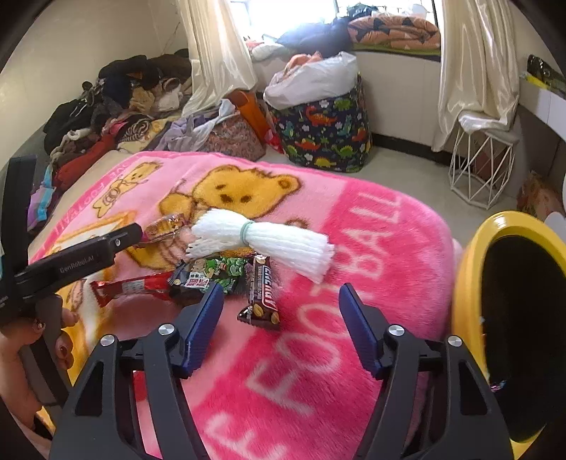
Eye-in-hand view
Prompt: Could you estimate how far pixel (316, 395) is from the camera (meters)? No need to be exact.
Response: Maybe 0.11 m.

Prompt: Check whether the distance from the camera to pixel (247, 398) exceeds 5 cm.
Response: yes

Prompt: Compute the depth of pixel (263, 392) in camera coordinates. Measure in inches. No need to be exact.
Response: 5 in, roughly.

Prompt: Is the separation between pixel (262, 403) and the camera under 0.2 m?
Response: yes

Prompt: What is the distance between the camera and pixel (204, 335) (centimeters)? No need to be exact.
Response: Its depth is about 8 cm.

